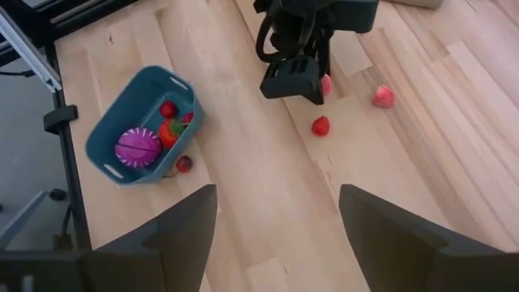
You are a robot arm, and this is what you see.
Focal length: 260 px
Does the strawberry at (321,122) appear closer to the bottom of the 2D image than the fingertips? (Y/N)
N
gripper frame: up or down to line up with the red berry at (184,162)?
down
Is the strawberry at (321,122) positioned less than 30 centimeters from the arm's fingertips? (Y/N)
Y
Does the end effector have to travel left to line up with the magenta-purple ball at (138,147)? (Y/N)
Y
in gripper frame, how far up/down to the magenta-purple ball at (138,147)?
down by 2.6 inches
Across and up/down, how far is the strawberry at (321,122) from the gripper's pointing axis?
right by 2.9 inches and down by 1.4 inches
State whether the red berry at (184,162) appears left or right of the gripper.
left
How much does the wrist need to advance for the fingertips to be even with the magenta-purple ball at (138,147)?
9.1 inches
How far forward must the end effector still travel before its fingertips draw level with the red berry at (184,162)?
9.3 inches
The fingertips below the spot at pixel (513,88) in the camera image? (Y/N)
Y
